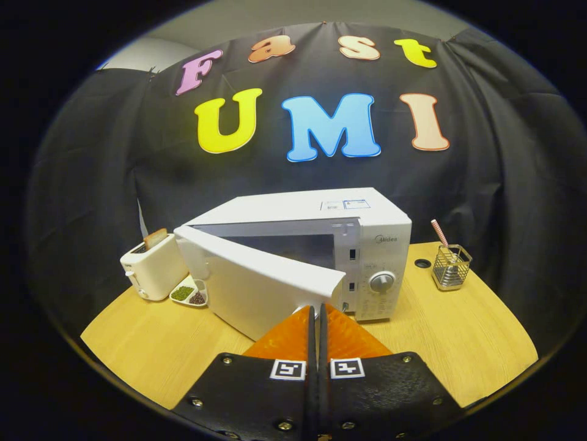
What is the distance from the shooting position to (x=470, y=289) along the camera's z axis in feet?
1.075

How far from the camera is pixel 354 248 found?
11.60 inches

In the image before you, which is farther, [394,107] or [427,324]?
[394,107]

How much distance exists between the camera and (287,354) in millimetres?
77

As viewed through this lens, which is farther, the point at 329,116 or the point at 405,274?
the point at 329,116

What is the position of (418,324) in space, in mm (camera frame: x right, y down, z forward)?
(244, 240, 291)

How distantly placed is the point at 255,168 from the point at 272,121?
212mm

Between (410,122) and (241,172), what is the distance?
2.223 ft

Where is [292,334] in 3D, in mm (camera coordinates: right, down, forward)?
(-3, 74, 97)

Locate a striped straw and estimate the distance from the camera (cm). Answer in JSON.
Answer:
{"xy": [439, 233], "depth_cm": 42.3}

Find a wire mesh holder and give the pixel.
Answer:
(451,266)

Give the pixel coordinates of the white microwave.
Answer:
[312, 245]

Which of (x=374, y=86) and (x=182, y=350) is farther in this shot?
(x=374, y=86)

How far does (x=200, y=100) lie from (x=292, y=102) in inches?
16.87

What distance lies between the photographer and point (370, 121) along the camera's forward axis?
1.964 feet

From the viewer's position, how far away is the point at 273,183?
725 mm

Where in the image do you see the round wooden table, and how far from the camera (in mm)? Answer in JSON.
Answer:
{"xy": [459, 343], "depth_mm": 194}

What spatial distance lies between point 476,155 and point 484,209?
25.3 cm

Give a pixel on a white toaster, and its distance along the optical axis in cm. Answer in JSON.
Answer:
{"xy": [154, 266], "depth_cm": 44.5}

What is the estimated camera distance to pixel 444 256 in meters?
0.391

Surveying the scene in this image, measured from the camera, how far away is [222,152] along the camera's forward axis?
28.15 inches

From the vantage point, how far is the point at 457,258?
370 mm

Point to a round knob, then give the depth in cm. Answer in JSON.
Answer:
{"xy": [381, 282], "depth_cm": 28.0}
